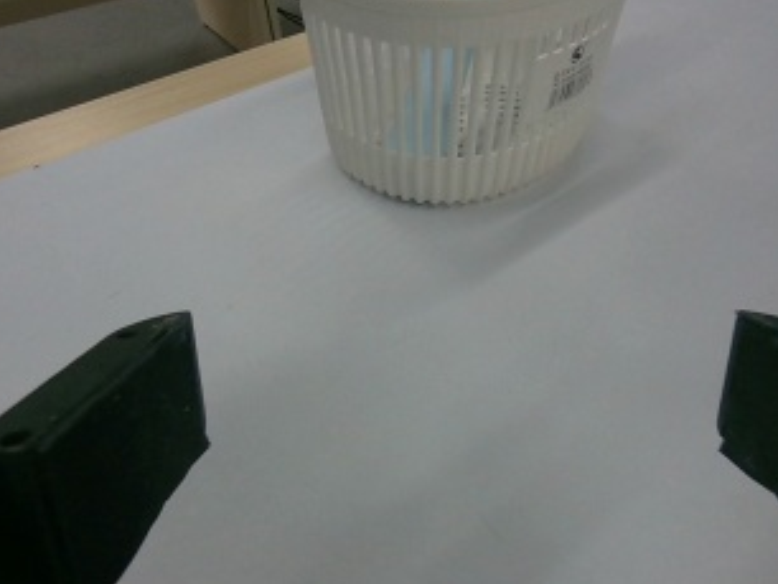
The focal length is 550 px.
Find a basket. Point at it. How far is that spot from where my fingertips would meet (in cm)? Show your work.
Where the fingertips would meet: at (467, 323), depth: about 11.2 cm
Basket: at (464, 90), depth: about 21.8 cm
Forward = object depth - fingertip depth = 21.8 - 11.2 = 10.6 cm
Right of the fingertips: about 0.9 cm
Down from the fingertips: about -8.6 cm
Distance = sqrt(forward^2 + right^2 + down^2) = sqrt(10.6^2 + 0.9^2 + (-8.6)^2) = 13.7 cm
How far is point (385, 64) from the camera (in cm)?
21.8
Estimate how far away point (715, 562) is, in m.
0.161
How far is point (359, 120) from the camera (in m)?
0.249
